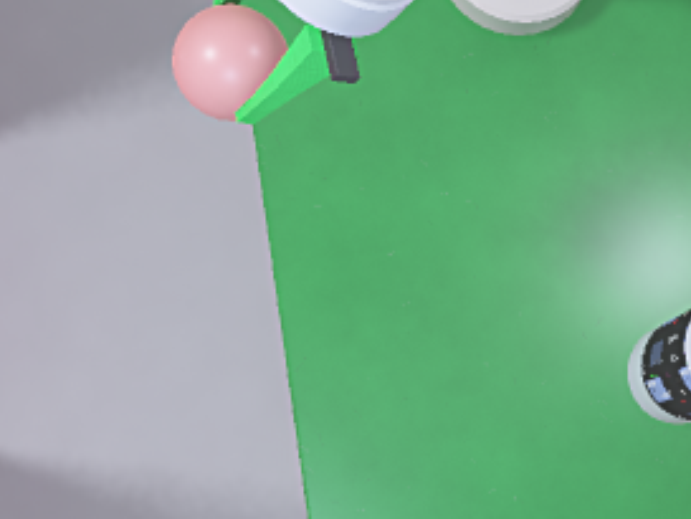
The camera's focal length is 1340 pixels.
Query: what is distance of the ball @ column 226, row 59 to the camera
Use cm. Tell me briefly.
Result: About 65.3 cm from the camera.
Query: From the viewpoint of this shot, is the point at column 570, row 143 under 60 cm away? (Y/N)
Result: N.
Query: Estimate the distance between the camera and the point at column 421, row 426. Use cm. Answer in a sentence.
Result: It's 97.3 cm away.
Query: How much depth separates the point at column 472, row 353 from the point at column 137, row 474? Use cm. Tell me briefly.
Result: Roughly 77.3 cm.
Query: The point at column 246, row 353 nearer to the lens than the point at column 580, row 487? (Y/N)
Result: N.
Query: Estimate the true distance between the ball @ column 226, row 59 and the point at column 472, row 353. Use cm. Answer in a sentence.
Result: It comes to 39.8 cm.
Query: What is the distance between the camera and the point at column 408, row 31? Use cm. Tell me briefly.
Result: Somewhere near 102.9 cm.
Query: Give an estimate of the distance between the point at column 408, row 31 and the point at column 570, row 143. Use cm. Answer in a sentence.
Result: My estimate is 14.9 cm.
